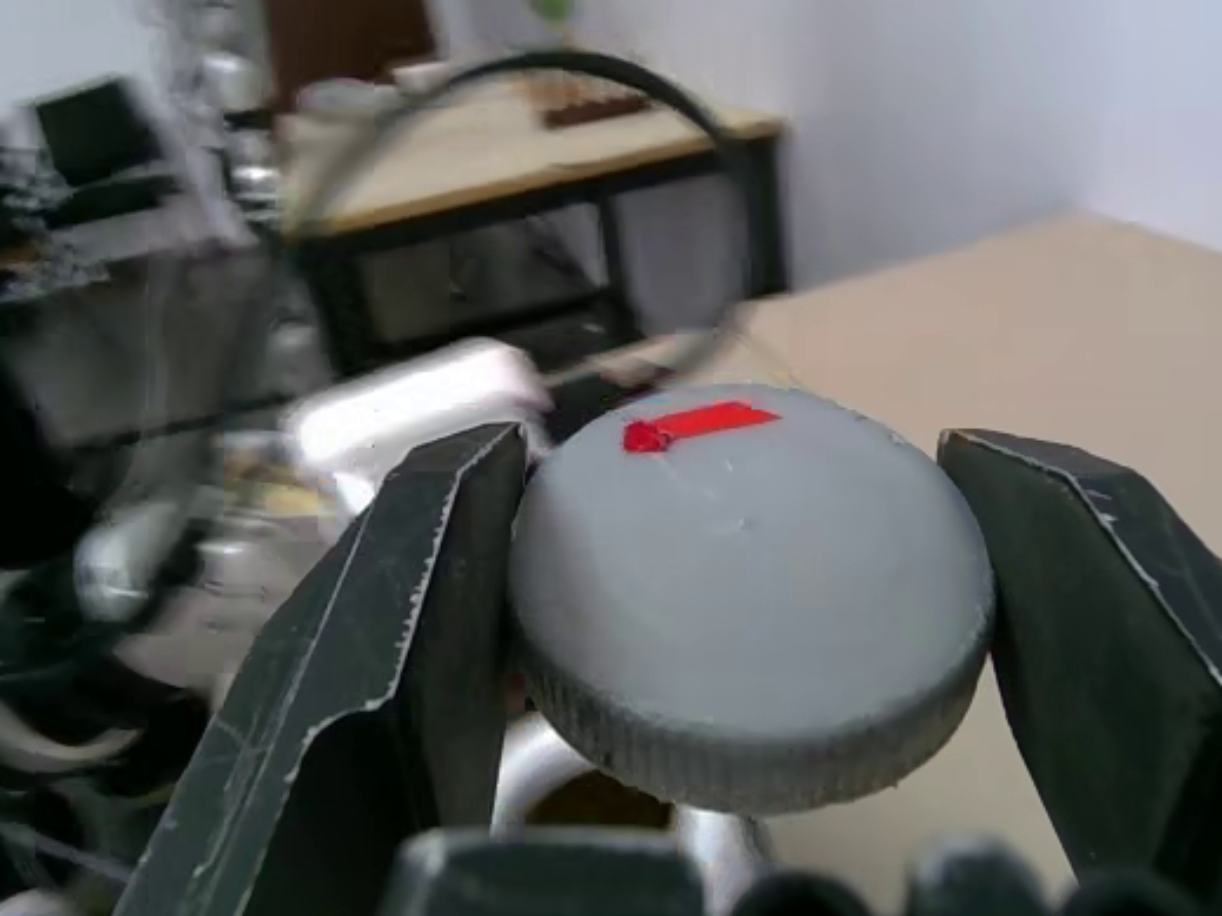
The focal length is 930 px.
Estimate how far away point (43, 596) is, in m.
0.27
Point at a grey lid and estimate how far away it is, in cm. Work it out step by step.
Pixel: (756, 606)
Opposite edges: (513, 565), (988, 633)
Size in the image = sqrt((988 - 513)**2 + (633 - 565)**2) = 480 px
Actual size ~ 4.2 cm
Depth = focal length * actual size / size in the image = 930 * 4.2 / 480 = 8.1 cm
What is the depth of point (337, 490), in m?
0.16
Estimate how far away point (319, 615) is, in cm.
6.5
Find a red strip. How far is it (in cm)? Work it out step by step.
Pixel: (646, 436)
Opposite edges: (625, 440), (764, 412)
Size in the image = sqrt((764 - 625)**2 + (440 - 412)**2) = 142 px
Actual size ~ 1.6 cm
Depth = focal length * actual size / size in the image = 930 * 1.6 / 142 = 10.5 cm
